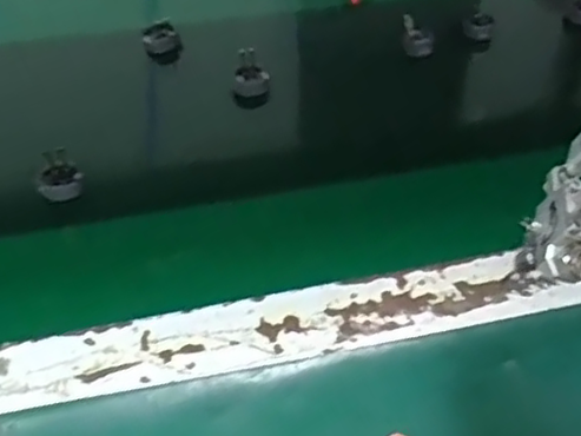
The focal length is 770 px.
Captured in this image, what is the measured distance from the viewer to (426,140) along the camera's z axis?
3.162 feet

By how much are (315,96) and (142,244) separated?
1.534 ft

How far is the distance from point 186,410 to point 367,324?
113 mm

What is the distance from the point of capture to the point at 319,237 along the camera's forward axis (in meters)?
0.536

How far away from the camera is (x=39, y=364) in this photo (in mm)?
440

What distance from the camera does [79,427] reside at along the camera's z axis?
1.334 feet

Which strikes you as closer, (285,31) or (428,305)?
(428,305)

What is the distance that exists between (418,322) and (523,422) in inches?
3.24

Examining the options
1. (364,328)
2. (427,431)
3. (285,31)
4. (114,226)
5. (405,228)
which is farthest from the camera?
(285,31)

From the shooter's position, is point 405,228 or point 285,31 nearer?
point 405,228

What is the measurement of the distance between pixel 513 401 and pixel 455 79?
1.931ft

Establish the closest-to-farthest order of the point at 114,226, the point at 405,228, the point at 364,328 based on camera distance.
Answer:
the point at 364,328, the point at 114,226, the point at 405,228

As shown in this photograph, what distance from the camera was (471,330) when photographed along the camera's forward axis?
0.446 m

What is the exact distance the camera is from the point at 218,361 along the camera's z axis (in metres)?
0.435

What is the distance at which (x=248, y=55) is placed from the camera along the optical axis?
608 mm

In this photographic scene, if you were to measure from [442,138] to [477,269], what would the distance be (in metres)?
0.509

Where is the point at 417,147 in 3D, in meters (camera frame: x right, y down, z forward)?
(0.163, -0.089, 0.967)

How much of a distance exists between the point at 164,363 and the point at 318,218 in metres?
0.157

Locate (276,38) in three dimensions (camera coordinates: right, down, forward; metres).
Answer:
(-0.015, -0.206, 0.877)

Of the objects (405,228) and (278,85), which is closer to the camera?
(405,228)

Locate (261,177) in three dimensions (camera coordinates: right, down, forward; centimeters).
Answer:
(-3.6, -5.2, 97.3)

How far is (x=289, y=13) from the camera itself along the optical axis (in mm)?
849

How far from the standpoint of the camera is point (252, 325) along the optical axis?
45.2 cm
